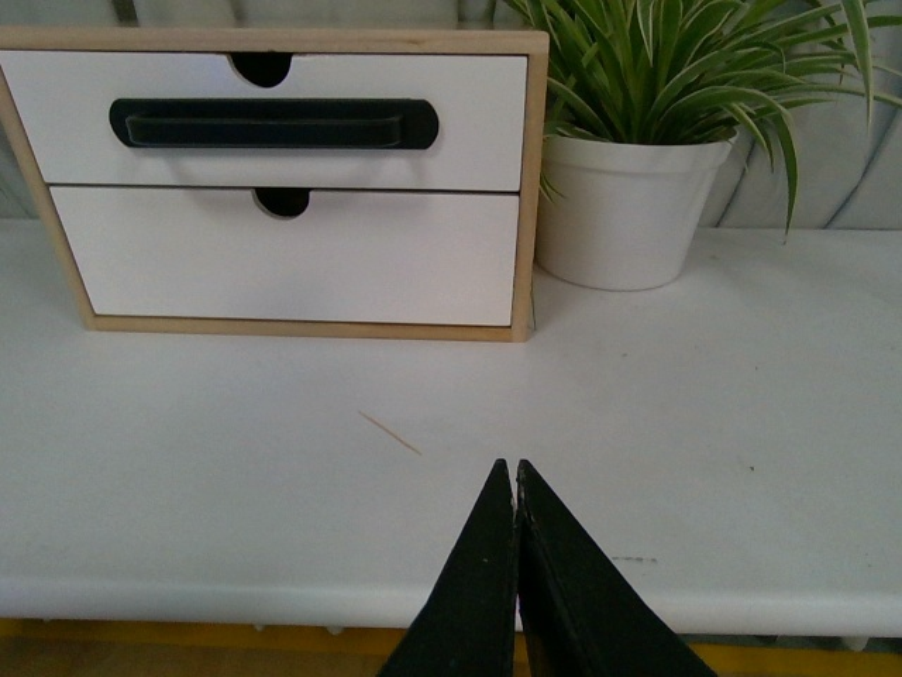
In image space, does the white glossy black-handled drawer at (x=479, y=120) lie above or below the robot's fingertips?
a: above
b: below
a
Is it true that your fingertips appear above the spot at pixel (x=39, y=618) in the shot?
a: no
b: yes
b
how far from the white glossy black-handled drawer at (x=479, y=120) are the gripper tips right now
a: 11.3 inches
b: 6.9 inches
a
